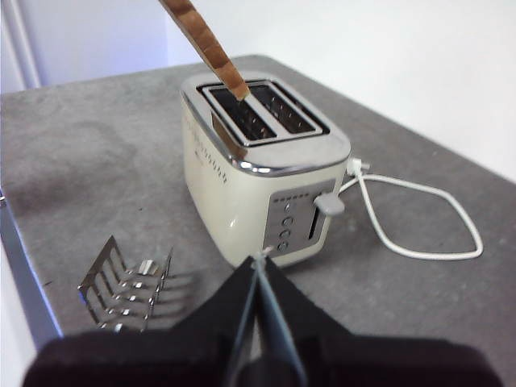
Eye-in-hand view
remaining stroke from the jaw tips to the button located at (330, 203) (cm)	24.8
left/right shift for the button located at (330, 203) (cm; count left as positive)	-7.2
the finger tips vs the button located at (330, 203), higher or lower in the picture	lower
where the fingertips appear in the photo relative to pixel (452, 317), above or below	above
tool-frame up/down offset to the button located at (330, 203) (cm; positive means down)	8.2
